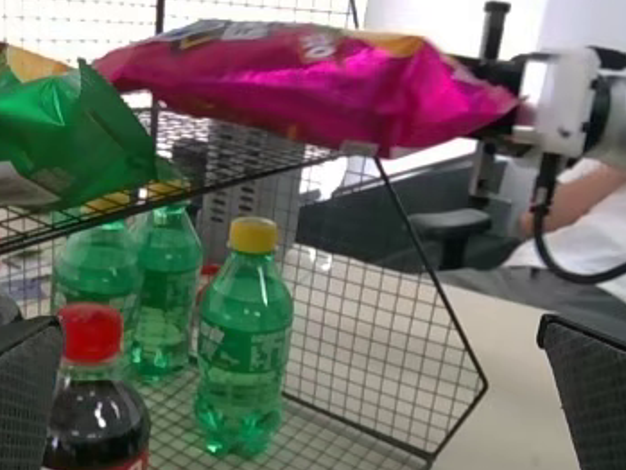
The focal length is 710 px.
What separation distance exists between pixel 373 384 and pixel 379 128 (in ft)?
1.063

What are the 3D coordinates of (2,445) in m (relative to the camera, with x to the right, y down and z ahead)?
(-0.035, 0.024, 0.075)

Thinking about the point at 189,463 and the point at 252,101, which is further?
the point at 189,463

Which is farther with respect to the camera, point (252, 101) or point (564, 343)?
point (252, 101)

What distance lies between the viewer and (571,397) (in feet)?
0.324

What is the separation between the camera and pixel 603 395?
90mm

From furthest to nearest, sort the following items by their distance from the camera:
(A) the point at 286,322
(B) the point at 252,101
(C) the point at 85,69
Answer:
(A) the point at 286,322
(B) the point at 252,101
(C) the point at 85,69

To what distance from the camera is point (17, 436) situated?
7.9 centimetres

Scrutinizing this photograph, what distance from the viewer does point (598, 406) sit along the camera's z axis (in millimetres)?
91

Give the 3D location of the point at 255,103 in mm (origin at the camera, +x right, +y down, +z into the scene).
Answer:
(-23, -52, 281)

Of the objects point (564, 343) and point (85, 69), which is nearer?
point (564, 343)

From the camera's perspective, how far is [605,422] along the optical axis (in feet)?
0.292

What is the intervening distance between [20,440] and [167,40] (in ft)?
0.771

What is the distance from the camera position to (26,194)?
185 millimetres

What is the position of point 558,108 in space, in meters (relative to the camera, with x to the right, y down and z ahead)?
(0.130, -0.067, 0.392)

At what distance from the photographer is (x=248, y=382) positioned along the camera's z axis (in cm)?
42.6

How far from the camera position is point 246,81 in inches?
10.94

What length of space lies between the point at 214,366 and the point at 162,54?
0.694 ft

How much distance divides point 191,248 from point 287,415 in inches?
5.62

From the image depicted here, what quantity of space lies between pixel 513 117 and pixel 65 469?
29.3 cm

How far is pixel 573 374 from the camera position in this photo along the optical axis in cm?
9.9

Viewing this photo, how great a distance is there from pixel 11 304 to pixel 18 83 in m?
0.207

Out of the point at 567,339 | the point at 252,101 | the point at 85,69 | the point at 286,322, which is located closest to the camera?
the point at 567,339
